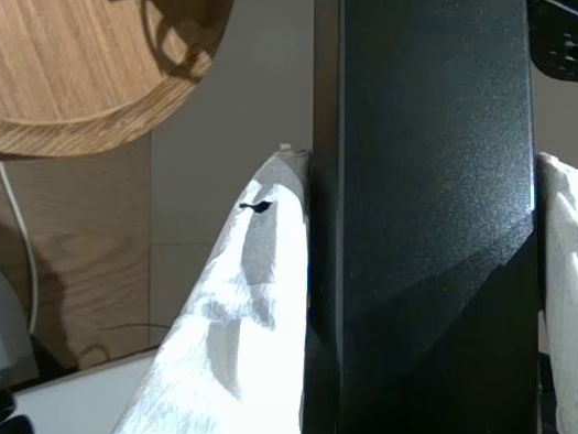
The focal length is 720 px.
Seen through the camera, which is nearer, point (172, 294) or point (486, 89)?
point (486, 89)

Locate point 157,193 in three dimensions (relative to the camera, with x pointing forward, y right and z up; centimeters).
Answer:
(136.5, -23.5, 4.5)

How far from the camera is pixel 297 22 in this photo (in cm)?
122.1

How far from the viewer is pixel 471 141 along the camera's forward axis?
0.351 feet

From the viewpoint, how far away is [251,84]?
1.265 meters

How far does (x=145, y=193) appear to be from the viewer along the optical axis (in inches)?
54.11

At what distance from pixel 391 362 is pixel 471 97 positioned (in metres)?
0.042

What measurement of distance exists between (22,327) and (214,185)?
538 millimetres

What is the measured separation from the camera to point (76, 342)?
1235 mm

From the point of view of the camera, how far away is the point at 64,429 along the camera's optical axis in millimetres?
485

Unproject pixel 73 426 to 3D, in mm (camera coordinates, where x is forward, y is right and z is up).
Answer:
(486, -138, -137)

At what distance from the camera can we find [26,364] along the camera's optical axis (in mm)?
817

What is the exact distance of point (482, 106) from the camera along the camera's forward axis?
0.108m

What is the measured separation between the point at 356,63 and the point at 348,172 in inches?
0.67

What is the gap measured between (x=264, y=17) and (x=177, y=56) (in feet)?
2.667

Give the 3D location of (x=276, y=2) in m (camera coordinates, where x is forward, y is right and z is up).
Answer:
(1.247, -0.014, 0.371)

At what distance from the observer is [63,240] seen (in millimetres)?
1206

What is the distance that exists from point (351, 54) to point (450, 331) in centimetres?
4.4

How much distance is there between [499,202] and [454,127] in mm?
13
